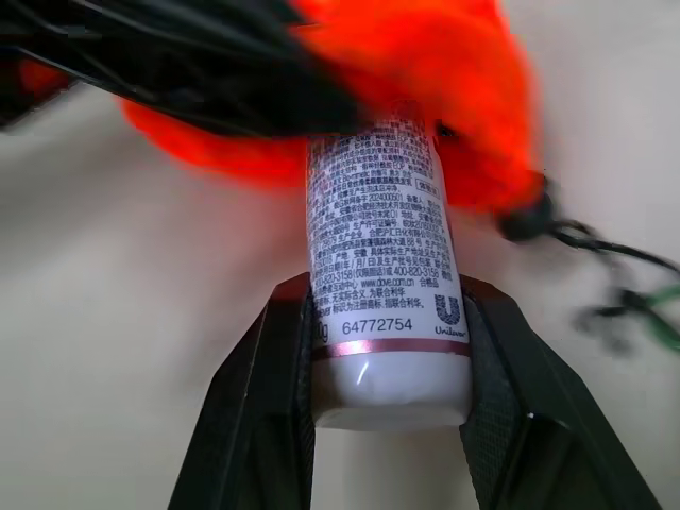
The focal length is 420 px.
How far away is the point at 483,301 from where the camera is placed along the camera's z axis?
0.073m

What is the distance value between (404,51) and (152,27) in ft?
0.150

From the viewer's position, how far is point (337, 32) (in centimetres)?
7.9

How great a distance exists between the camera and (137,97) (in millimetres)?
84

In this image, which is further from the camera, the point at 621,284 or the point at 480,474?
the point at 621,284

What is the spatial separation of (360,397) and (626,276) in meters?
0.105

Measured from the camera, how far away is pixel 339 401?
6.7cm

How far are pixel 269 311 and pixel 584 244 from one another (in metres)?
0.108

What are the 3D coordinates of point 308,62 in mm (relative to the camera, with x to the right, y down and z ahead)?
(-5, -36, 78)

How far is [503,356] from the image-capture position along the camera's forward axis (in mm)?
63

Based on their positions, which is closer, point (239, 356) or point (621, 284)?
point (239, 356)

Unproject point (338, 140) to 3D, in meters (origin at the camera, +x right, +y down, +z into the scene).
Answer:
(0.001, -0.023, 0.084)

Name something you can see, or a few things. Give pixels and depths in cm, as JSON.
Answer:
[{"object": "small white plastic tube", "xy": [380, 239], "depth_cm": 7.4}]

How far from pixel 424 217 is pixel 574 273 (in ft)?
0.251

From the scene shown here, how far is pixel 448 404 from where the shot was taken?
67 millimetres

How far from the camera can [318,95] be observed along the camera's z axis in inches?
3.23

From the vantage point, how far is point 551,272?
12.8cm

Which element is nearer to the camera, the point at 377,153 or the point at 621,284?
the point at 377,153
